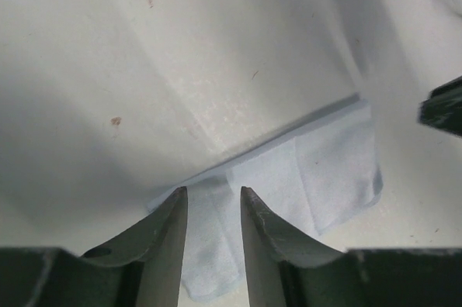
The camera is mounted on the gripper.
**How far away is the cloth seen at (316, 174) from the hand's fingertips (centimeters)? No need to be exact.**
~7 centimeters

